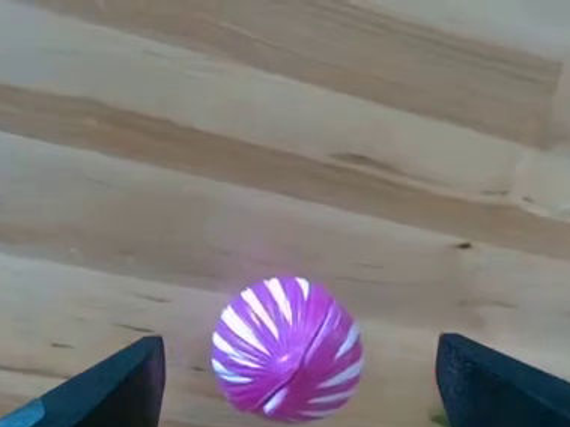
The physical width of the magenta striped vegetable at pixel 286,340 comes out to 0.05 m.
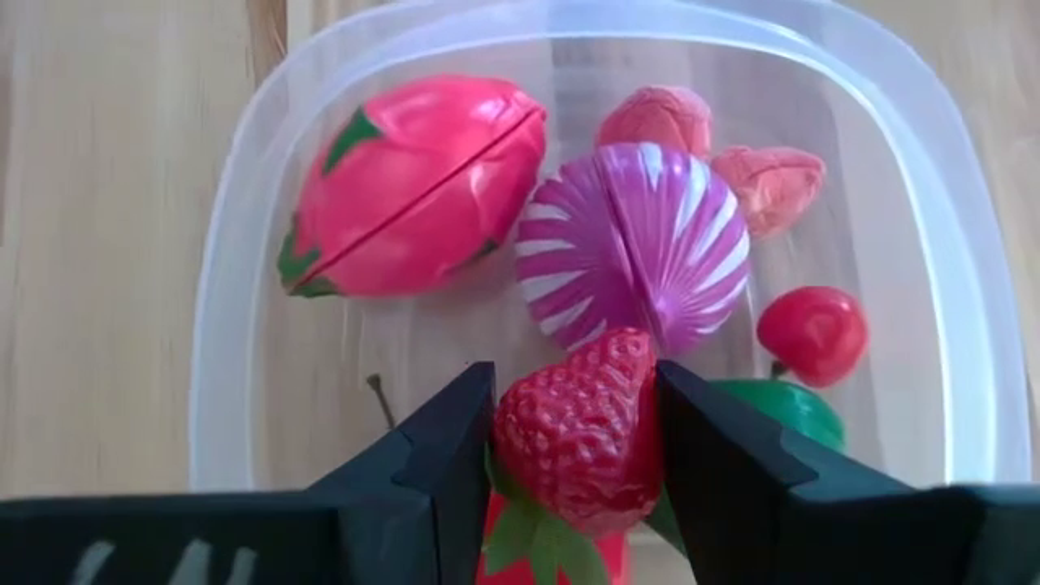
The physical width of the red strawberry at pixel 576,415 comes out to 0.03 m.
